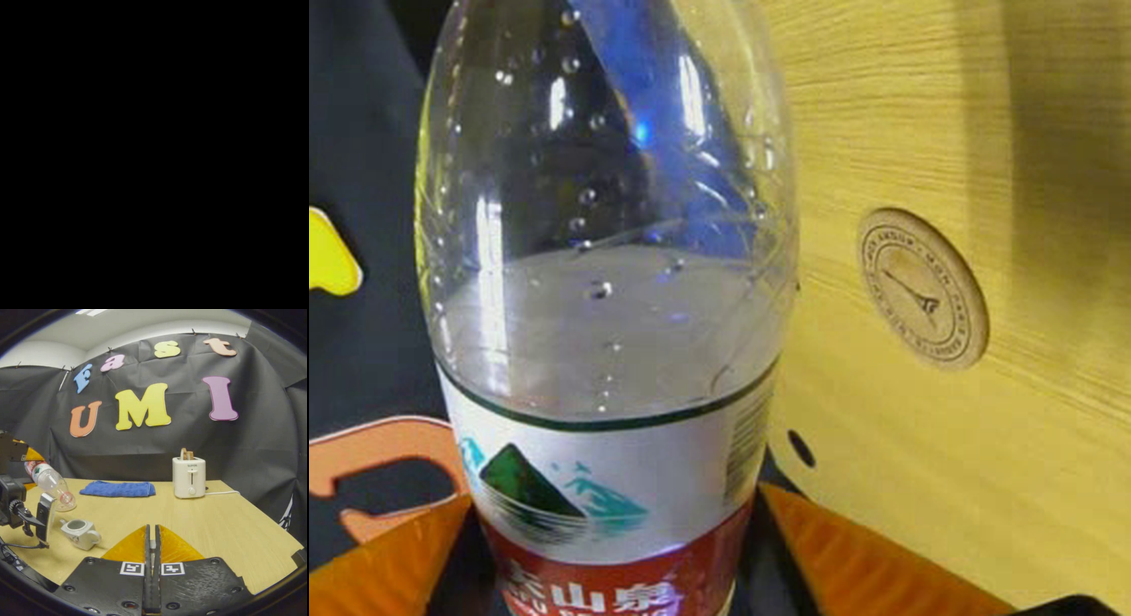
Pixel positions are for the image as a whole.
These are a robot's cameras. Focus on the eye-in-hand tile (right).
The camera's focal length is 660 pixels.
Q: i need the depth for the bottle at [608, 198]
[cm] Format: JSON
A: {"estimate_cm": 8.1}
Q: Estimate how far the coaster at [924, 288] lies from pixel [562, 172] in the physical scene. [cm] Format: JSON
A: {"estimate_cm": 28.1}
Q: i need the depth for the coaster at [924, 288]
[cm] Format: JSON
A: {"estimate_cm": 32.9}
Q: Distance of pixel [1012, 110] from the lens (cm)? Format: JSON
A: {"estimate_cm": 21.4}
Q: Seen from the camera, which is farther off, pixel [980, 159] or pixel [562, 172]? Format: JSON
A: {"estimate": "pixel [980, 159]"}
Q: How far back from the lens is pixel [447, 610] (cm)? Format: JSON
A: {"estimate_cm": 9.6}
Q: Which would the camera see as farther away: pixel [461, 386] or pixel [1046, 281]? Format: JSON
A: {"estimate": "pixel [1046, 281]"}
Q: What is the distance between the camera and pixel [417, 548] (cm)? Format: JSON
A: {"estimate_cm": 11.1}
